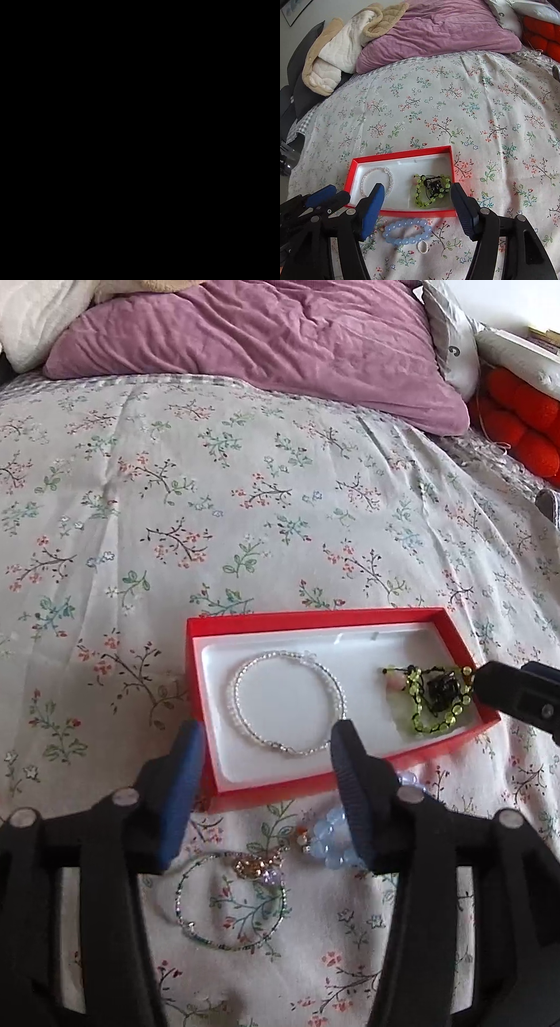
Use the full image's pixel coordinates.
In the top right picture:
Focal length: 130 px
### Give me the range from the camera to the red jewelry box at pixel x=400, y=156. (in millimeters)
It's about 212 mm away.

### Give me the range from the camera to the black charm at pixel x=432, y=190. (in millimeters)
It's about 161 mm away.

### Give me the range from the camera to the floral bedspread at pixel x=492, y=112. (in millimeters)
It's about 256 mm away.

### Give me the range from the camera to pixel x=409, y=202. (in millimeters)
It's about 173 mm away.

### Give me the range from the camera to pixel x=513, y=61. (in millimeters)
It's about 377 mm away.

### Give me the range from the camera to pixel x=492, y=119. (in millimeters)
It's about 248 mm away.

